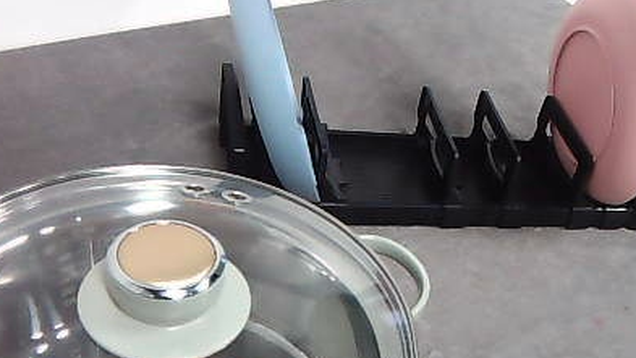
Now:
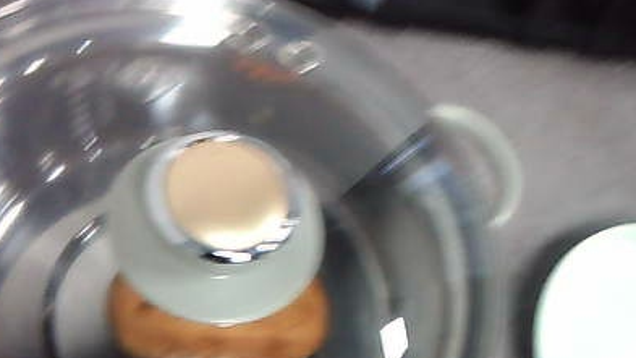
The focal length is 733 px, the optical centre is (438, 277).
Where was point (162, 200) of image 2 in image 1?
[118, 263]
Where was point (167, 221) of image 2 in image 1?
[122, 277]
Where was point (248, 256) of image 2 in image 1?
[187, 292]
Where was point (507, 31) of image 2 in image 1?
[429, 212]
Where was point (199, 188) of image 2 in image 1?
[147, 254]
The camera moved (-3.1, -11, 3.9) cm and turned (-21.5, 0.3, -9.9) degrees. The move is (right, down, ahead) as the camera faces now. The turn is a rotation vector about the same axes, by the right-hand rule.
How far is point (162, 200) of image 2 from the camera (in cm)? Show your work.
In image 1: (118, 263)
Lens distortion: small
With the camera's turn undone = (118, 263) rotated by (21.5, -0.3, 9.9) degrees = (115, -91)
Shift in y = -91 - 200 = -291 px
Pixels from centre = -91 - 277 = -368 px
Depth = (focal length * move down - pixels from centre * move ahead) / shift = (733 * (-11) - (-368) * 3.9) / (-291) = (-8063 - (-1435.2)) / (-291) = -6627.8 / (-291) = 22.8 cm
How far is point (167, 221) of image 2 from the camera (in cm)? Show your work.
In image 1: (122, 277)
Lens distortion: small
With the camera's turn undone = (122, 277) rotated by (21.5, -0.3, 9.9) degrees = (119, -73)
Shift in y = -73 - 221 = -294 px
Pixels from centre = -73 - 277 = -350 px
Depth = (focal length * move down - pixels from centre * move ahead) / shift = (733 * (-11) - (-350) * 3.9) / (-294) = (-8063 - (-1365)) / (-294) = -6698 / (-294) = 22.8 cm
